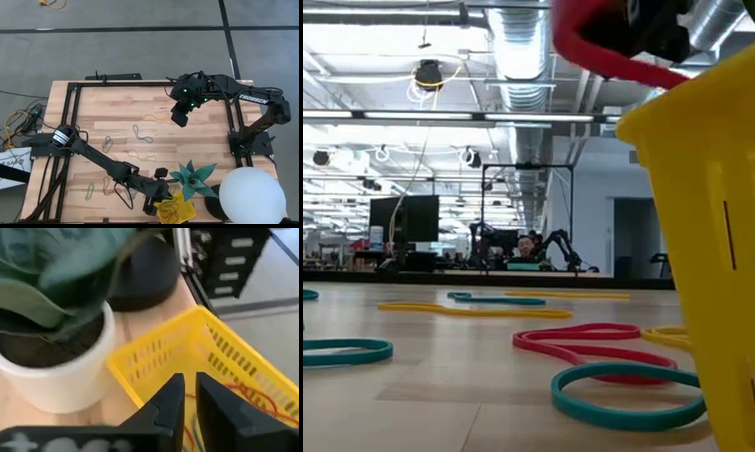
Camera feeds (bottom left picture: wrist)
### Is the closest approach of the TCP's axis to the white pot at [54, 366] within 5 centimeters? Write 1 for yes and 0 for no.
0

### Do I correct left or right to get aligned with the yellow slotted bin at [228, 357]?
To line up with the yellow slotted bin at [228, 357], the gripper must shift right.

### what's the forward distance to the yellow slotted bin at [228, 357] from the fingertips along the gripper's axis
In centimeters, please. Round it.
Looking down the gripper's axis, the fingertips are behind the yellow slotted bin at [228, 357] by 12 centimeters.

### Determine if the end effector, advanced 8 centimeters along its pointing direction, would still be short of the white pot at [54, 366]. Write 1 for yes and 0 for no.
0

